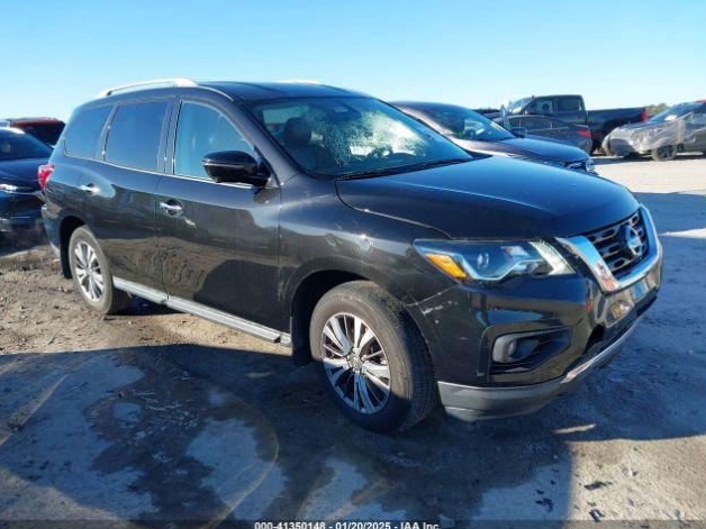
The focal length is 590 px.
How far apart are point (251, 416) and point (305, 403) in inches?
13.1

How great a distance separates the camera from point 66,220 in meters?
5.33

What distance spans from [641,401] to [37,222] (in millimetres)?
7692

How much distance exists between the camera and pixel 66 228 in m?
5.44

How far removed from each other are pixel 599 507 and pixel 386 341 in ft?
3.85

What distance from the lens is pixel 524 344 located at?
2622 millimetres

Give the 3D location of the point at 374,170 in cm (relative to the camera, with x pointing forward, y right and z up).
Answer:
(346, 13, 55)

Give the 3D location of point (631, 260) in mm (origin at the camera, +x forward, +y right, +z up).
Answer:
(3018, 1417, 23)

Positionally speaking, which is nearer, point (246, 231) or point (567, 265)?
point (567, 265)

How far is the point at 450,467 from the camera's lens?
9.46ft

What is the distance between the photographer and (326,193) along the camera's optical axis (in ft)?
10.3

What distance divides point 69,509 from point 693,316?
4392 millimetres

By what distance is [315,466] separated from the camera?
2.93 meters

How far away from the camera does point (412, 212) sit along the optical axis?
9.27ft

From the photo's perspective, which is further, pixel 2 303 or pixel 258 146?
pixel 2 303

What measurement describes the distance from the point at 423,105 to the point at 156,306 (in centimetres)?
482

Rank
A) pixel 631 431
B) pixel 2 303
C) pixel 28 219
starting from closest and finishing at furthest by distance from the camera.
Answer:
pixel 631 431
pixel 2 303
pixel 28 219

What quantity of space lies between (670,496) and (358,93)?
3.30 m

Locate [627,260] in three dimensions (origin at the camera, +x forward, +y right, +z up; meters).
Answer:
(2.99, 1.39, 0.02)

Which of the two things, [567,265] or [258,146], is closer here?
[567,265]

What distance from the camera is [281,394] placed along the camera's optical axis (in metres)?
3.69

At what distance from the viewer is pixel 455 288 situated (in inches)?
103

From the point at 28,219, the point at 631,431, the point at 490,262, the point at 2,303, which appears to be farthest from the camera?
the point at 28,219
